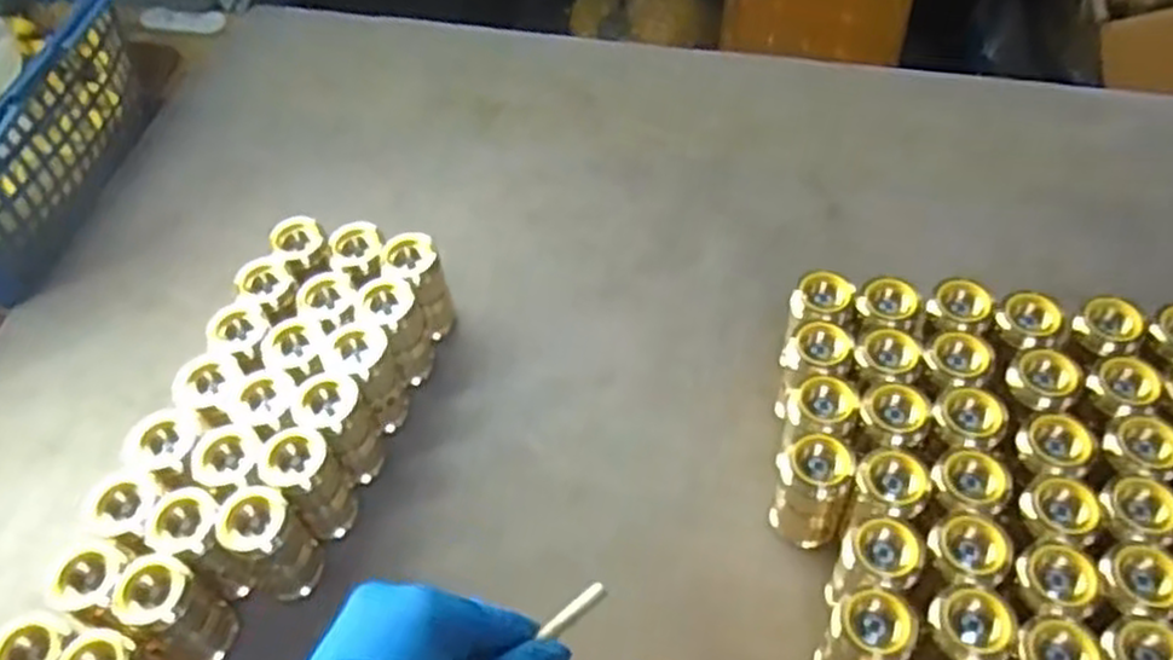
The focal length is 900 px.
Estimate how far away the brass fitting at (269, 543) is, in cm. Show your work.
Endpoints: (229, 496), (312, 591)
Physical size ~ 6.0 cm
Size in pixels = sqrt((312 - 229)**2 + (591 - 496)**2) = 126 px
Distance from the camera = focal length * physical size / size in pixels = 900 * 6.0 / 126 = 42.9 cm
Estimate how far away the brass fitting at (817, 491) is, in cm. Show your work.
Endpoints: (812, 433), (812, 548)
Physical size ~ 5.5 cm
Size in pixels = 548 - 433 = 115 px
Distance from the camera = focal length * physical size / size in pixels = 900 * 5.5 / 115 = 43.0 cm
